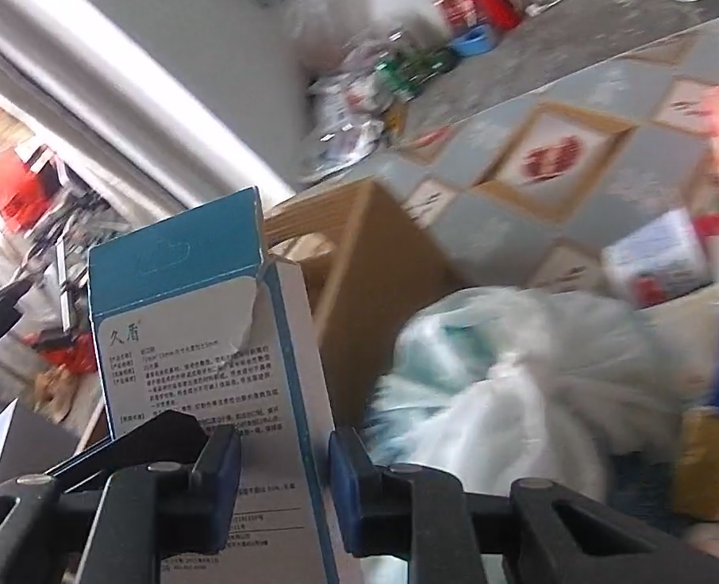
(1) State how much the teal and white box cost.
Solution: I can't tell from the photo what the box cost.
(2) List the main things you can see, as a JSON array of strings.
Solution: ["teal and white box with printed text", "brown cardboard box", "knotted whitish plastic bag", "black gripper jaws", "patterned surface with diamond shapes", "white package with red and blue markings"]
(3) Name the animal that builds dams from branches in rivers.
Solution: The beaver
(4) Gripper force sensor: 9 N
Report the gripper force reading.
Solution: The gripper force reading is 9 N.
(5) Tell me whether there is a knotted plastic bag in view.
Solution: Yes, there is a knotted plastic bag in view.
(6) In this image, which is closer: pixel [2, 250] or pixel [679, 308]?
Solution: pixel [679, 308]
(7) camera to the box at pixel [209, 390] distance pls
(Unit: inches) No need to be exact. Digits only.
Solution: 6
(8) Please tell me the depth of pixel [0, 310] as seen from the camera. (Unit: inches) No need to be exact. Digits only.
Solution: 73
